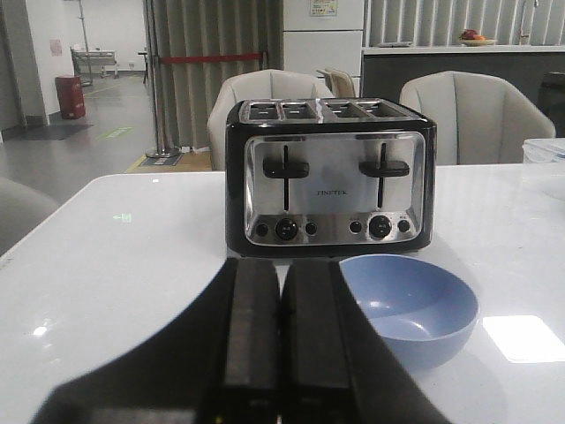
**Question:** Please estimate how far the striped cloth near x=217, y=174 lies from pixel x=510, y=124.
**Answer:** This photo doesn't show any striped cloth.

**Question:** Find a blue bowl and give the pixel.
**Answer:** x=410, y=307

